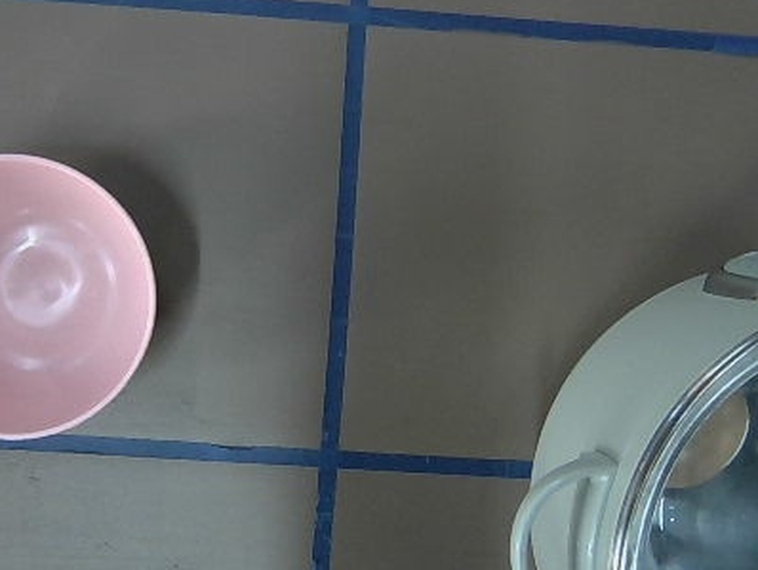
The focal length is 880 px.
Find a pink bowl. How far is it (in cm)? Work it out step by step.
Position in the image: (10, 294)
Edges: (11, 155), (11, 437)
Apparent size = 437 - 155 = 282 px
Actual size ≈ 13.3 cm
Depth = focal length * actual size / apparent size = 880 * 13.3 / 282 = 41.5 cm
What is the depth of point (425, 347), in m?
0.476
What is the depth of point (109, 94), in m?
0.462
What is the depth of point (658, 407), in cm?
35.9
